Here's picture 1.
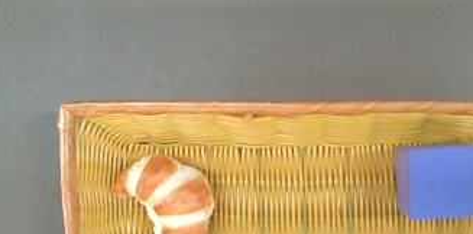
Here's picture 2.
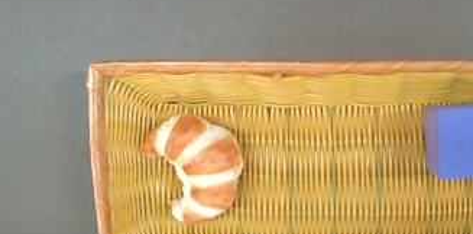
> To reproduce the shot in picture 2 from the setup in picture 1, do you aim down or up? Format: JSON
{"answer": "down"}
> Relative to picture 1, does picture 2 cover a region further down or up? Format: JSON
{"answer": "down"}
